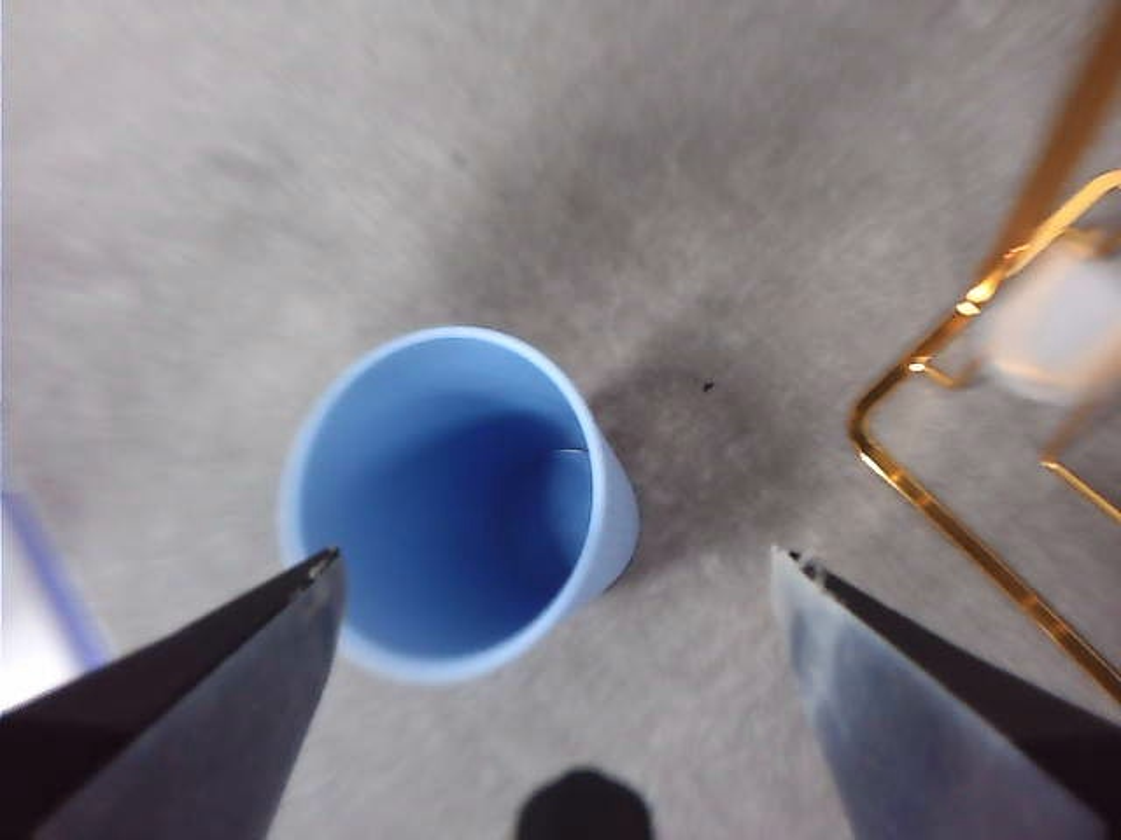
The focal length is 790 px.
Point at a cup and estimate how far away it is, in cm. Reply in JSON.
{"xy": [452, 462], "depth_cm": 25.9}
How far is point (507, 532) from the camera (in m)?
0.290
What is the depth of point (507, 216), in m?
0.314
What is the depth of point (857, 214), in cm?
27.8
